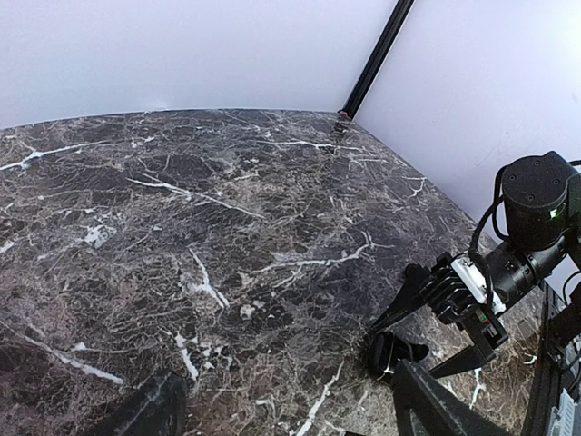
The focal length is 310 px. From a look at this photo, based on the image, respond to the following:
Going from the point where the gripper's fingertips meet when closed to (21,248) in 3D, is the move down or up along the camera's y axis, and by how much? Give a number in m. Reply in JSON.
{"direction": "up", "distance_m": 0.028}

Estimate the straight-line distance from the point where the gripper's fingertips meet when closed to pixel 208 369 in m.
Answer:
0.146

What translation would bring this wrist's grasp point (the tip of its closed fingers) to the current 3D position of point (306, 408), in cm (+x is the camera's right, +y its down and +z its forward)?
(1.6, 9.4, 12.2)

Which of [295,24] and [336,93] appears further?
[336,93]

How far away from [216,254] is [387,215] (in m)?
0.302

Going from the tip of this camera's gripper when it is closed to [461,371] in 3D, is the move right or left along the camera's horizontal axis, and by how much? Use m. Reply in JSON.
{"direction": "right", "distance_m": 0.147}

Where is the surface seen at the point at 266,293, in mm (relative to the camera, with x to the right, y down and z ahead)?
(-16, 70, 288)

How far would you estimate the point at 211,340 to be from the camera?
0.760 feet

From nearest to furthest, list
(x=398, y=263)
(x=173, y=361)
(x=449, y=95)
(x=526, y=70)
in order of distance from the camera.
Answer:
1. (x=173, y=361)
2. (x=398, y=263)
3. (x=526, y=70)
4. (x=449, y=95)

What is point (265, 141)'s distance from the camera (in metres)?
0.520

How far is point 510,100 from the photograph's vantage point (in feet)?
1.854

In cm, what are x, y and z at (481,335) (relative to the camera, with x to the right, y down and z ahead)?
(16.4, 9.6, 21.0)

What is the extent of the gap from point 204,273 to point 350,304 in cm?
15.4

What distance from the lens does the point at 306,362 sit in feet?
0.806

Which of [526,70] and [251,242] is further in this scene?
[526,70]

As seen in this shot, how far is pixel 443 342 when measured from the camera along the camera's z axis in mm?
317

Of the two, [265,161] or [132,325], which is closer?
[132,325]

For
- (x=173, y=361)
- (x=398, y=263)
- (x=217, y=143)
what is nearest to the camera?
(x=173, y=361)

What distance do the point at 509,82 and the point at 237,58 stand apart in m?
0.625

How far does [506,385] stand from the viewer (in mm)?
292

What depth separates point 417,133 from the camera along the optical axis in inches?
30.28

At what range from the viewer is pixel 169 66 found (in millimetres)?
455

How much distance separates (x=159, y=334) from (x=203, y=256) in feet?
0.309

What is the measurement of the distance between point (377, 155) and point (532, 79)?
0.441 meters

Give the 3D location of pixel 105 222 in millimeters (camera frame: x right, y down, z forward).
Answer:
(-174, 3, 273)

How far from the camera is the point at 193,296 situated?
0.839ft

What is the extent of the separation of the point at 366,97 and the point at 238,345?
824mm
